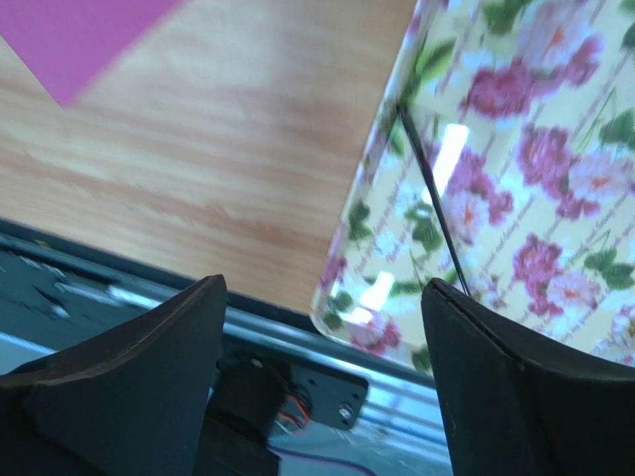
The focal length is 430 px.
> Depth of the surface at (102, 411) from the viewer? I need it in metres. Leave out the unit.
0.072
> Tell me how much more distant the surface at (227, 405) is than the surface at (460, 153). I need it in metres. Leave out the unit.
0.080
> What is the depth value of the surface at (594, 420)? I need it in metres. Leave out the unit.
0.054
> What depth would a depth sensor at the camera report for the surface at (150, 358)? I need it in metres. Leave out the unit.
0.092
